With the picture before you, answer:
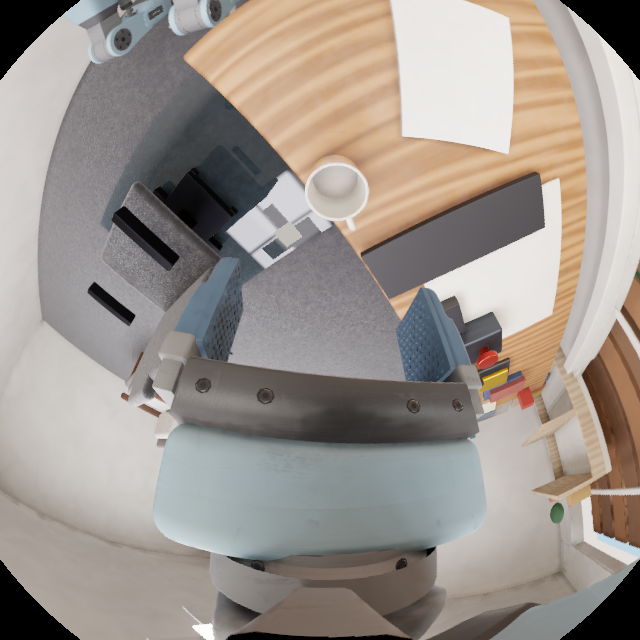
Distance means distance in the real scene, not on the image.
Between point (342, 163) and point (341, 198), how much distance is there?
4.66 inches

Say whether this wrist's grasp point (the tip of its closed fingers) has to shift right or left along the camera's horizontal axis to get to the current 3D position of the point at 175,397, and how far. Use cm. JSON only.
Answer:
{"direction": "left", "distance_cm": 4.3}

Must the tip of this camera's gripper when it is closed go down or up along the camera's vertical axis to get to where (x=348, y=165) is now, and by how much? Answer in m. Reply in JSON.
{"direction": "up", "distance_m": 0.194}

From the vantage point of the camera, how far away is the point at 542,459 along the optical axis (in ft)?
4.859

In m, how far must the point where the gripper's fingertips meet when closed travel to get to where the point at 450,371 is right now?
0.073

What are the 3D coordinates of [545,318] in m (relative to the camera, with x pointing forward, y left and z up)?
(0.603, -0.820, 0.005)

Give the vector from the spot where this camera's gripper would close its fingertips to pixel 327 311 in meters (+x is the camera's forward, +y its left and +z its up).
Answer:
(1.565, -0.049, 0.048)

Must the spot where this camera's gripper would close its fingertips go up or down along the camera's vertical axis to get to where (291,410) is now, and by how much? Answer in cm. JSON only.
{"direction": "down", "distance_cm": 3.6}

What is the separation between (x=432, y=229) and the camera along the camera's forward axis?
0.405 meters

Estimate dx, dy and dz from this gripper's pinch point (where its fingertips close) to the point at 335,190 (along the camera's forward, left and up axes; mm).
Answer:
(252, -23, 216)

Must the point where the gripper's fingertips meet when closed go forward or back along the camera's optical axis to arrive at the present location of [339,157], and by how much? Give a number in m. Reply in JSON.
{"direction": "forward", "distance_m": 0.182}

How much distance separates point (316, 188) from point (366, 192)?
0.118 metres

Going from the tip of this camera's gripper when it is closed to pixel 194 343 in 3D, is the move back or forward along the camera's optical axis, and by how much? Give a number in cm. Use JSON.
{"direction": "back", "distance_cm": 5.5}

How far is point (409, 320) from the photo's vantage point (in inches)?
5.13

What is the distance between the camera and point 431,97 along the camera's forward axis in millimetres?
234

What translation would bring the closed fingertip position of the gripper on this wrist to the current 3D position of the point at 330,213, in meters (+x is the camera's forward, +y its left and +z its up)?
(0.215, -0.012, 0.152)

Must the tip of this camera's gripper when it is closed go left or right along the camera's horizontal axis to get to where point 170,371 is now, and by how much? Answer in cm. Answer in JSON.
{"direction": "left", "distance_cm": 5.3}

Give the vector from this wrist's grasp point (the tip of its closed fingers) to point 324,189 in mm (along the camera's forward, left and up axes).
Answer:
(251, -4, 218)

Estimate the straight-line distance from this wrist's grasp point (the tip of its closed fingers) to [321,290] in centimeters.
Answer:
143.5

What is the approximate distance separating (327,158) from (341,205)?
0.275 ft
